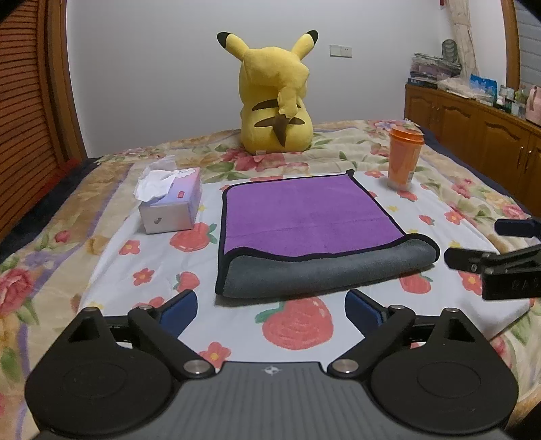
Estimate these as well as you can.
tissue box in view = yes
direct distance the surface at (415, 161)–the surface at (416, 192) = 0.08 m
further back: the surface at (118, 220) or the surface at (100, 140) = the surface at (100, 140)
